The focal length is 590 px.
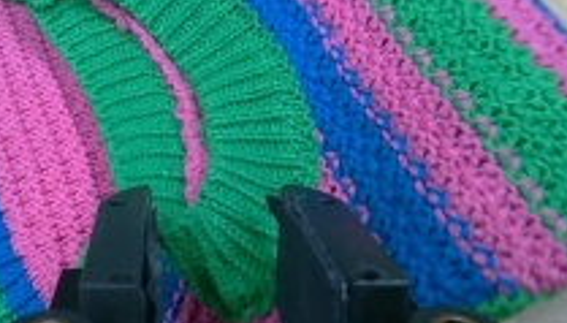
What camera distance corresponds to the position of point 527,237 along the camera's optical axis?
0.12 m

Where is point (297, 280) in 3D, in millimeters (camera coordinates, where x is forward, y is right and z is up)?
(86, 2, -17)

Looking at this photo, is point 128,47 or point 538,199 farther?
point 128,47

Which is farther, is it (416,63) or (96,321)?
(416,63)

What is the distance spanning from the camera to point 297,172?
0.407 feet

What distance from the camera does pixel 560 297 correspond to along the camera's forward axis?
13.8 cm

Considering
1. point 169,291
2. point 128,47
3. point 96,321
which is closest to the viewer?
point 96,321

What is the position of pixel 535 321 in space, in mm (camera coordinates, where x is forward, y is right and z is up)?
(130, 50, -33)

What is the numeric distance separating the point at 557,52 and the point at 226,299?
0.305 feet

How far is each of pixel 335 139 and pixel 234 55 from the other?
0.107 feet

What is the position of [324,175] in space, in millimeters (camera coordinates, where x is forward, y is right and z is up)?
(128, 8, -3)

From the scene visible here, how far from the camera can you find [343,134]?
0.13 metres

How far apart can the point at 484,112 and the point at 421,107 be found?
0.48 inches

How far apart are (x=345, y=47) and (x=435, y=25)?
21mm

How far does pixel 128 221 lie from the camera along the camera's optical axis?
3.26 inches

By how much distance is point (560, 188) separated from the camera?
12.2 cm

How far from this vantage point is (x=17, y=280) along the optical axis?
0.11 meters

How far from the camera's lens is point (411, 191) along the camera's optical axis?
12.3cm

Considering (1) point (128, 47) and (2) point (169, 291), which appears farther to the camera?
(1) point (128, 47)

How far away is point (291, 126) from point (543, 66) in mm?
56

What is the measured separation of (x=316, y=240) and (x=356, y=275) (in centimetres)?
1.1

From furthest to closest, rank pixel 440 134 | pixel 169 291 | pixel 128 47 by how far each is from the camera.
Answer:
pixel 128 47 → pixel 440 134 → pixel 169 291

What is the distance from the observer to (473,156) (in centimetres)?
12.8
